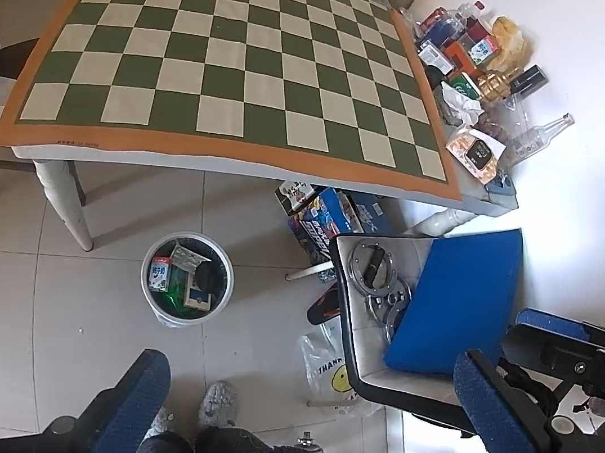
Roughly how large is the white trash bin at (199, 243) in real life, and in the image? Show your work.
Real size ≈ 25.4 cm
Edges: (166, 236), (208, 319)
Size in the image = √((208 − 166)² + (319 − 236)²) = 93 px
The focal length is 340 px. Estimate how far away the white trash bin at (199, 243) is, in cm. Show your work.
Depth = focal length × real size ÷ size in the image = 340 × 25.4 ÷ 93 = 92.9 cm
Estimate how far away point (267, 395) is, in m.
1.146
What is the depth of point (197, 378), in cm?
105.7
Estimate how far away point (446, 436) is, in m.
1.059
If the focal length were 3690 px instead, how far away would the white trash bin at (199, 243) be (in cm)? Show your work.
Depth = focal length × real size ÷ size in the image = 3690 × 25.4 ÷ 93 = 1007.8 cm
